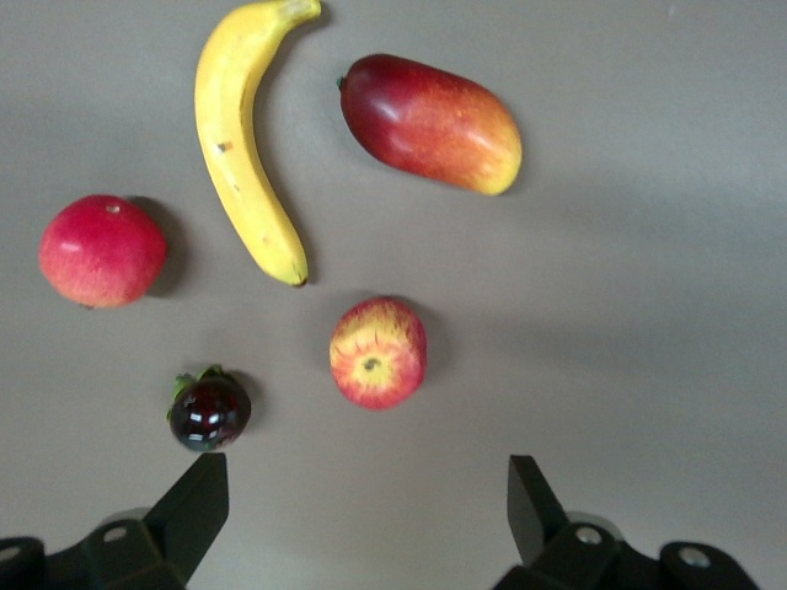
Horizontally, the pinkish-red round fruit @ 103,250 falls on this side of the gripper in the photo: left
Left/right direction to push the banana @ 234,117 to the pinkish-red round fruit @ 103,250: left.
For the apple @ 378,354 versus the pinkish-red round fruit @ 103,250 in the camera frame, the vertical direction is down.
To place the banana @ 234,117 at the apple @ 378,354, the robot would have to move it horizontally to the right in the image.
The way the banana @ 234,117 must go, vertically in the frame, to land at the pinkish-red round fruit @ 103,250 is down.
